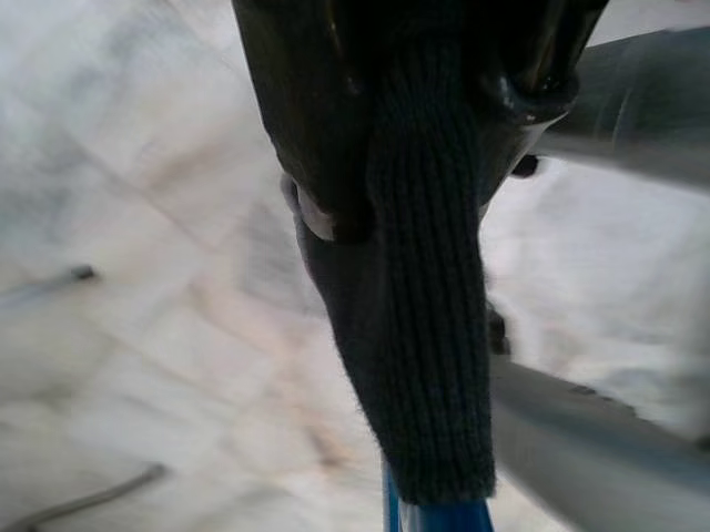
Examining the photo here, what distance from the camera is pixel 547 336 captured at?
2.997 feet

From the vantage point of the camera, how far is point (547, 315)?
0.898 meters

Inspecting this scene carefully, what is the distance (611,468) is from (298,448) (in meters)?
0.827

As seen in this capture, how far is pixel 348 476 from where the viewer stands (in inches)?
39.41

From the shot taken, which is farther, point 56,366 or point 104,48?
point 56,366

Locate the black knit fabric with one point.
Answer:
(427, 331)

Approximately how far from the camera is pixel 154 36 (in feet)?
2.326

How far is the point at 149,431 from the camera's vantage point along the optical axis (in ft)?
3.016

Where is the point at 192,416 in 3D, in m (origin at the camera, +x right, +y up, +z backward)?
(-0.340, -0.297, -0.918)

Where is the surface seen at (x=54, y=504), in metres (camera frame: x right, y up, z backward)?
(-0.652, -0.501, -0.950)

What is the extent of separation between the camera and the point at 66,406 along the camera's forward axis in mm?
886

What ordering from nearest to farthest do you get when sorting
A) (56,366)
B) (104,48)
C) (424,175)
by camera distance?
(424,175)
(104,48)
(56,366)

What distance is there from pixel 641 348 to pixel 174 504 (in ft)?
3.555

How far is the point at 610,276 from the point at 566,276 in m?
0.094

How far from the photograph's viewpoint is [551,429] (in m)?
0.262

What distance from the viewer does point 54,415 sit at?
0.889 meters

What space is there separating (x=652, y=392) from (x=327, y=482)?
76.2cm

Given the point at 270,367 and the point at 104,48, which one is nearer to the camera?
the point at 104,48
